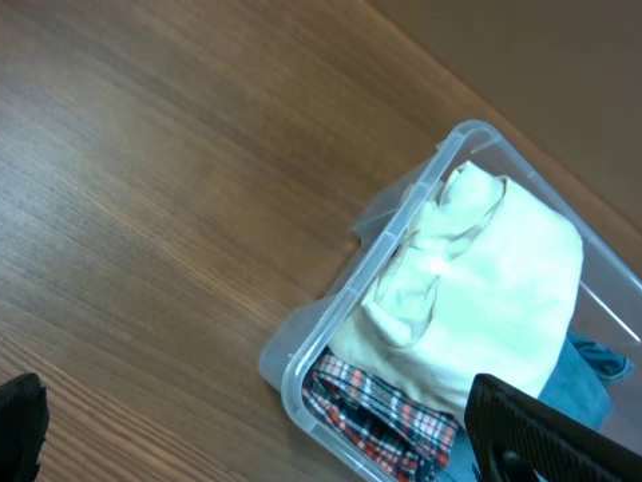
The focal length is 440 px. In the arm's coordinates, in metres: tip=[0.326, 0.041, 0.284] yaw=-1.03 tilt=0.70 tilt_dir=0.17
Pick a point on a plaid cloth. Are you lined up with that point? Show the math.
Plaid cloth: pixel (400, 433)
Where the gripper would land if lowered straight down: (160, 342)
Error right in the picture ≈ 0.190 m
Error up in the picture ≈ -0.071 m
Picture right, in the arm's axes = (cos(yaw), sin(yaw)) = (cos(-1.03), sin(-1.03)) = (0.515, -0.857)
Picture up, in the arm's axes = (-sin(yaw), cos(yaw)) = (0.857, 0.515)
Move = error right · picture right + error up · picture up = 0.190 · (0.515, -0.857) + (-0.071) · (0.857, 0.515) = (0.037, -0.199) m
Target = tip + move = (0.326, 0.041) + (0.037, -0.199) = (0.363, -0.158) m
Distance to move = √(0.037² + (-0.199)²) = 0.202 m
Lined up (within 0.02 m)? 0.202 ≥ 0.02, so no
